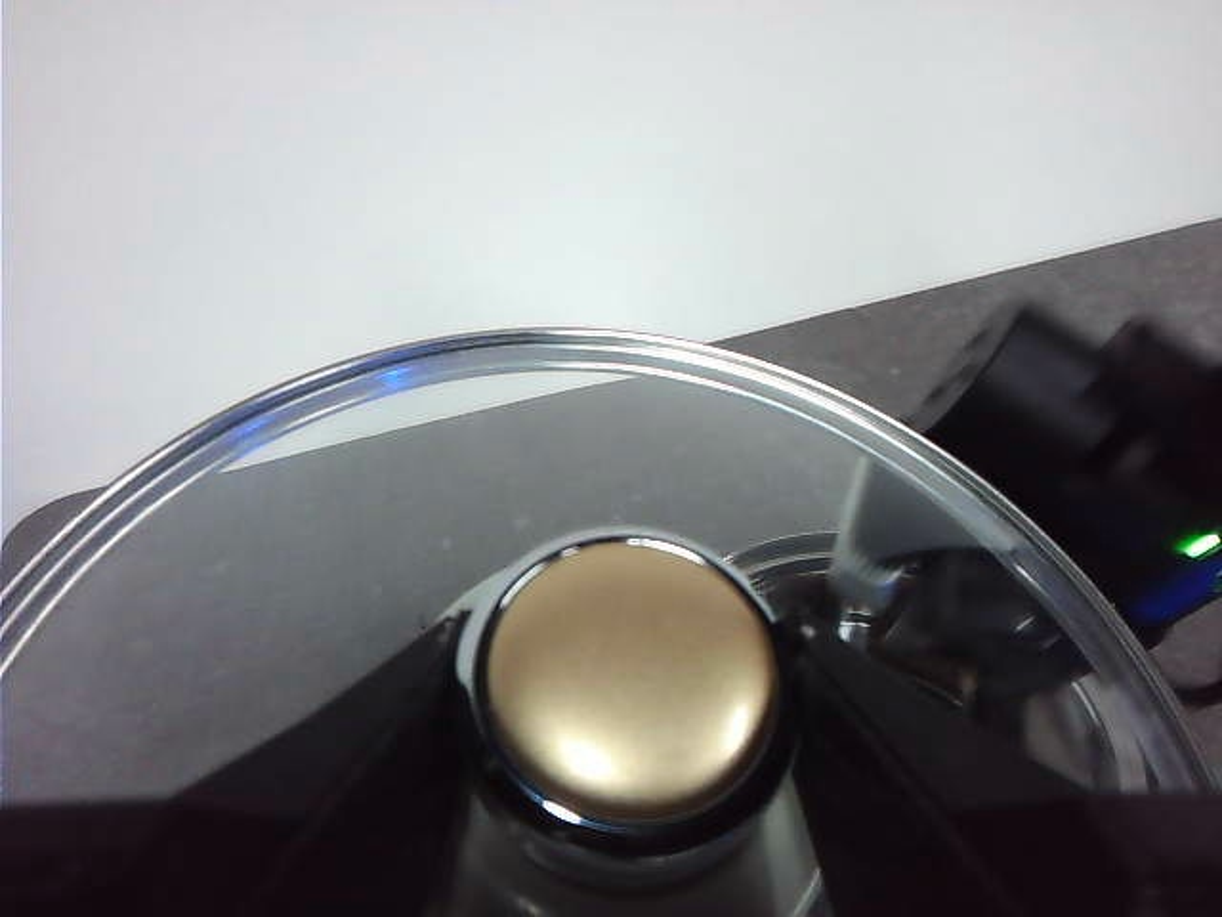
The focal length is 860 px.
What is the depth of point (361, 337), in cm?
78.9
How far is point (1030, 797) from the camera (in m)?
0.07
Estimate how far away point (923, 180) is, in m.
0.86
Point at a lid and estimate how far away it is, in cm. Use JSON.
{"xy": [260, 568], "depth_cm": 70.8}
